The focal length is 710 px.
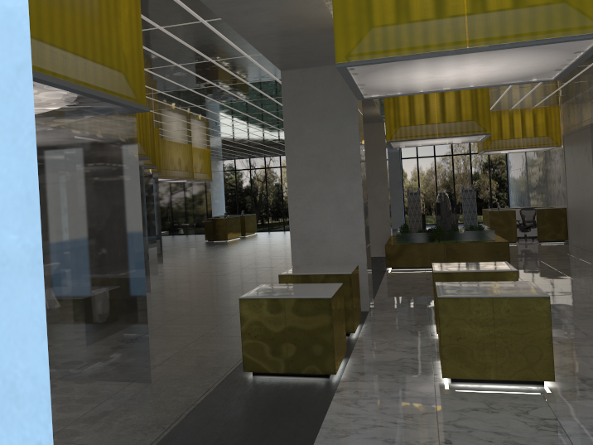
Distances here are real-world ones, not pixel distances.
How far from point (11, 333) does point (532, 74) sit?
1131 centimetres

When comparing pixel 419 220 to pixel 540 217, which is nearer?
pixel 419 220

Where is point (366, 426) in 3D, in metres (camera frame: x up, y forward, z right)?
(-2.20, 8.00, 0.71)

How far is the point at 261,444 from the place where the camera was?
24.3 ft

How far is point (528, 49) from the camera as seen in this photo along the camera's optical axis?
916cm

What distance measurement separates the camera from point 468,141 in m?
25.8

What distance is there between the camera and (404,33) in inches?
353

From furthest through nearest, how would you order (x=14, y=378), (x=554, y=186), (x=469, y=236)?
(x=554, y=186)
(x=469, y=236)
(x=14, y=378)

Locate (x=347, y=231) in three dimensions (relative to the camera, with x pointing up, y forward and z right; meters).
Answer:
(-0.19, 15.85, 1.05)

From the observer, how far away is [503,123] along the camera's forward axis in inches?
1315

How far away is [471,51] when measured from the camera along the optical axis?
349 inches

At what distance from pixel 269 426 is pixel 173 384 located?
2.31m

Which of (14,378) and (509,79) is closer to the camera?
(14,378)

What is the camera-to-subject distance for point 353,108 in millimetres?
15718

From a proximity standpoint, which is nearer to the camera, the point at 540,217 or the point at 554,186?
the point at 540,217

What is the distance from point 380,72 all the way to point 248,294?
360 cm

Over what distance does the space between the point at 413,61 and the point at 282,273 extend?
5.16m

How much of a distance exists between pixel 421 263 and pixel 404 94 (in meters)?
12.2

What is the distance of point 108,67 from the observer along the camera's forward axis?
8570mm

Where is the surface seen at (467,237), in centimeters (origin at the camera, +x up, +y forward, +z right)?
(-46, 2387, 527)

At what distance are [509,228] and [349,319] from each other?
22153mm

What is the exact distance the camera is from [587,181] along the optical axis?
28125 millimetres

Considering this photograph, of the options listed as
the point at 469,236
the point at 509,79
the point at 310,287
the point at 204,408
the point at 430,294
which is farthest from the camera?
the point at 469,236
